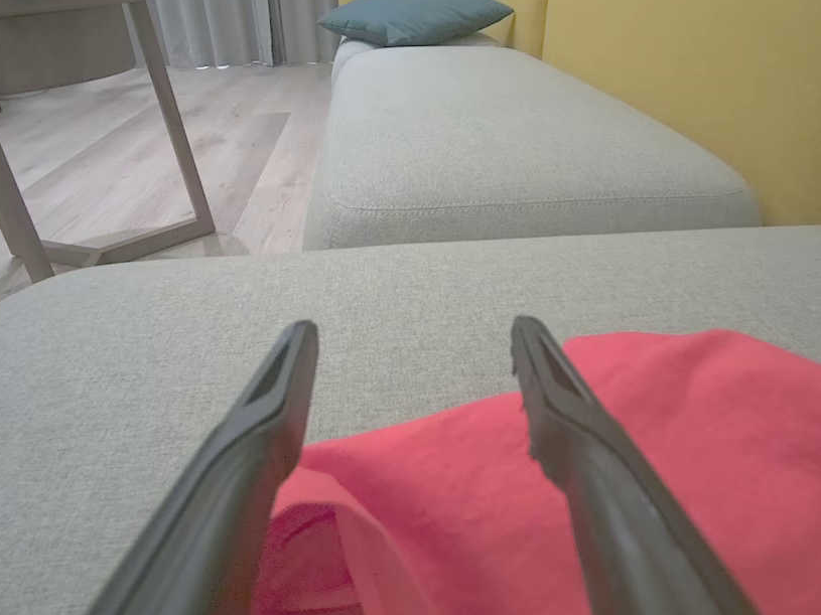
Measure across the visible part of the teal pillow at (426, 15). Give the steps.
True size: about 64.2 cm
Opposite edges: (319, 19), (510, 13)
Size in the image = sqrt((510 - 319)^2 + (19 - 13)^2) = 191 px
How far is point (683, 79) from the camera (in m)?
0.789
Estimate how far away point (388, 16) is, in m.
1.488
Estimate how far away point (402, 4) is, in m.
1.546
